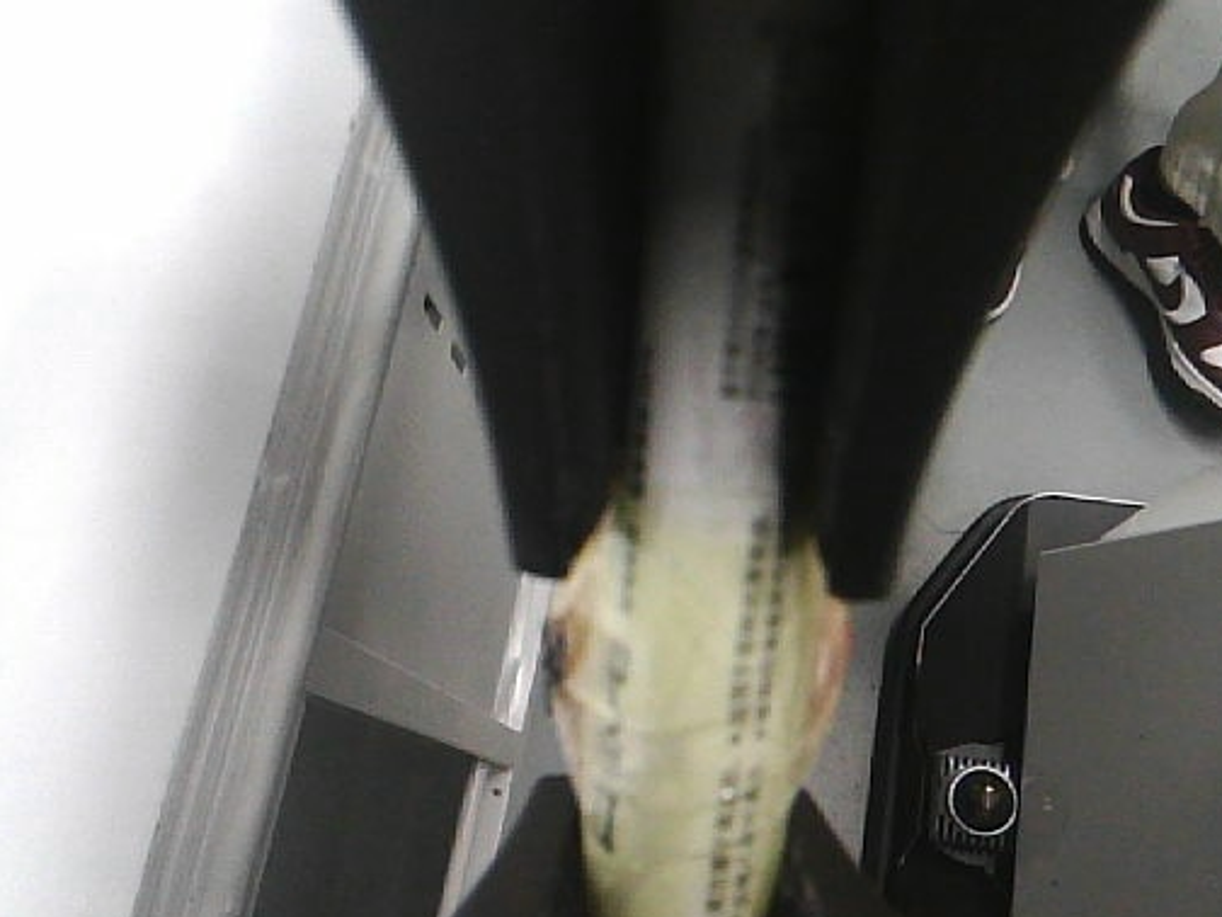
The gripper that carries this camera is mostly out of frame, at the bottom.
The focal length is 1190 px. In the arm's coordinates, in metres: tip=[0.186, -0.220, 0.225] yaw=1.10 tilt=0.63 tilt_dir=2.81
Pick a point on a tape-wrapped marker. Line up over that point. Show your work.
Tape-wrapped marker: pixel (697, 801)
Spot straight below the gripper: (671, 874)
Error right in the picture ≈ 0.004 m
Error up in the picture ≈ 0.006 m
Picture right, in the arm's axes = (cos(yaw), sin(yaw)) = (cos(1.10), sin(1.10)) = (0.454, 0.891)
Picture up, in the arm's axes = (-sin(yaw), cos(yaw)) = (-0.891, 0.454)
Move = error right × picture right + error up × picture up = 0.004 × (0.454, 0.891) + 0.006 × (-0.891, 0.454) = (-0.004, 0.006) m
Target = tip + move = (0.186, -0.220) + (-0.004, 0.006) = (0.182, -0.214) m
Length of the move = √((-0.004)² + 0.006²) = 0.007 m
Lined up before the move (within 0.02 m)? 0.007 < 0.02, so yes
